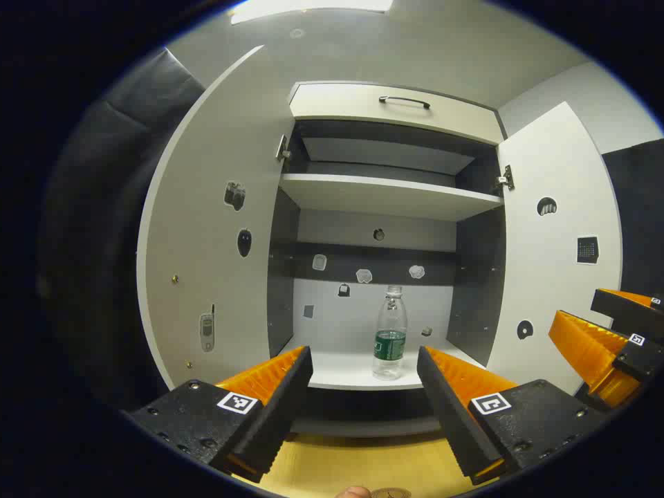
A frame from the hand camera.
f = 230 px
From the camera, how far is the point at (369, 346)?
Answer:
22.5 in
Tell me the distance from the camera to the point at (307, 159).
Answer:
23.7 in
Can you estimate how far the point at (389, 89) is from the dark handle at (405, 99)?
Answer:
2.4 in
